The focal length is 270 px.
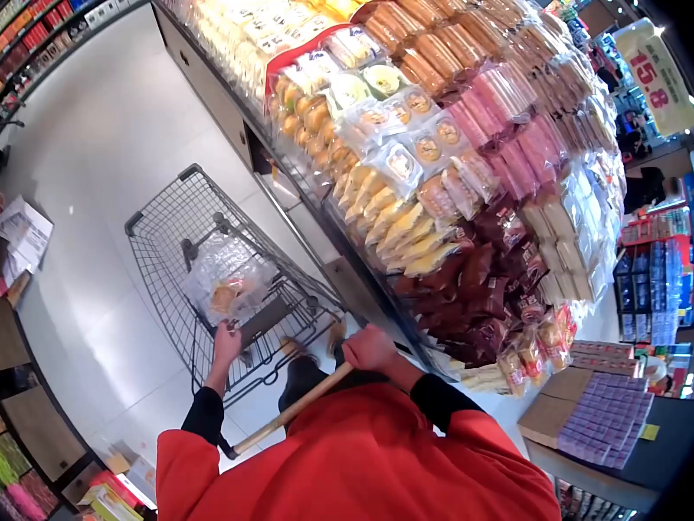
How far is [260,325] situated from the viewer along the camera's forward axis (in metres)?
0.783

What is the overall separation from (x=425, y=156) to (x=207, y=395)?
672mm

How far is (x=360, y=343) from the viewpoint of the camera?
1.912 feet

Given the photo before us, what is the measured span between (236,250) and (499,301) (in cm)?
95.2

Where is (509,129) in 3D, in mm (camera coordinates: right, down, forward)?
(349, -271, 438)

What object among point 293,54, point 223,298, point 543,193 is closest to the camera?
point 543,193

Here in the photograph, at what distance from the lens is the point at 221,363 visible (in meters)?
0.533

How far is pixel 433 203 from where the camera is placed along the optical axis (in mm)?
521

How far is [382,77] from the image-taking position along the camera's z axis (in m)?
0.510

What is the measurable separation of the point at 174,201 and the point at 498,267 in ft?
3.561

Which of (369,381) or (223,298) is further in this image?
(223,298)

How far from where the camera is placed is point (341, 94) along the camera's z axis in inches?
18.52

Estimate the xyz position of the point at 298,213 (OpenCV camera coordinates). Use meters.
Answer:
(-0.283, -0.277, 1.539)

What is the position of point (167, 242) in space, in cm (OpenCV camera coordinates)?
(-75.5, -7.8, 94.1)

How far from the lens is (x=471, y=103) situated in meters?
0.451

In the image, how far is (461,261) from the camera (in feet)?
1.878

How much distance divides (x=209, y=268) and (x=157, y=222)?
0.300m

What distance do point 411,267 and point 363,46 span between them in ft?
1.738

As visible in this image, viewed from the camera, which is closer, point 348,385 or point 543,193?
point 543,193

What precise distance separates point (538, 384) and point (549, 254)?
0.391 metres

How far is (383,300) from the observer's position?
0.914 meters

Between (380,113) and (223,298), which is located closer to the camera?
(380,113)

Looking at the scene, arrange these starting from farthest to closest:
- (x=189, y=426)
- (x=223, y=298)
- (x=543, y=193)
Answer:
1. (x=223, y=298)
2. (x=543, y=193)
3. (x=189, y=426)
